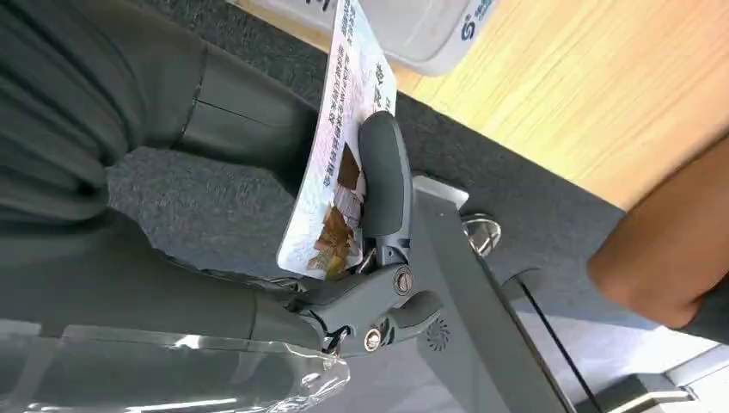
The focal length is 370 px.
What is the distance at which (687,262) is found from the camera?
43.0 centimetres

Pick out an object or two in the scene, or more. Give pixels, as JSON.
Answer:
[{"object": "card", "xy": [344, 146]}, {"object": "sensor", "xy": [420, 30]}]

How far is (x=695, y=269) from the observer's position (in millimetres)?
427

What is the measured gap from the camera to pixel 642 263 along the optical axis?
1.517 ft

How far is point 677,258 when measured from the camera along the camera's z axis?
434mm
